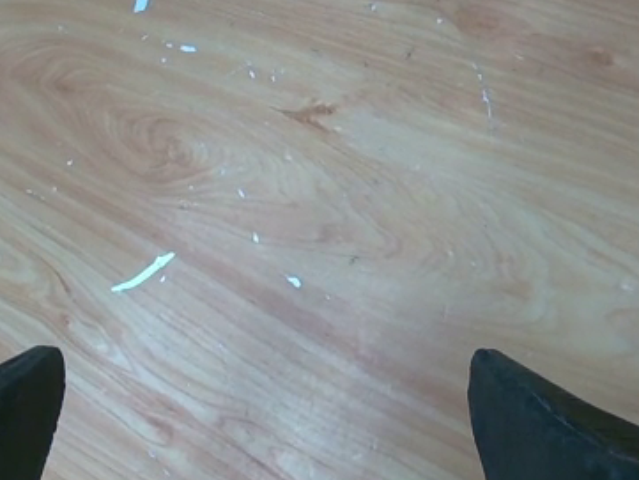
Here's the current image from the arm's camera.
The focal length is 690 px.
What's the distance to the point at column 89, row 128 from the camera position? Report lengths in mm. 330mm
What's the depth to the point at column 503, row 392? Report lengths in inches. 5.0in
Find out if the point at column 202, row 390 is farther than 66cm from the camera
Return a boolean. false
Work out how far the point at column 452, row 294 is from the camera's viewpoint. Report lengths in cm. 25.4cm
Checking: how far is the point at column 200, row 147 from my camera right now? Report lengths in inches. 12.1in
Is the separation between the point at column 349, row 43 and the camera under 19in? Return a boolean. true
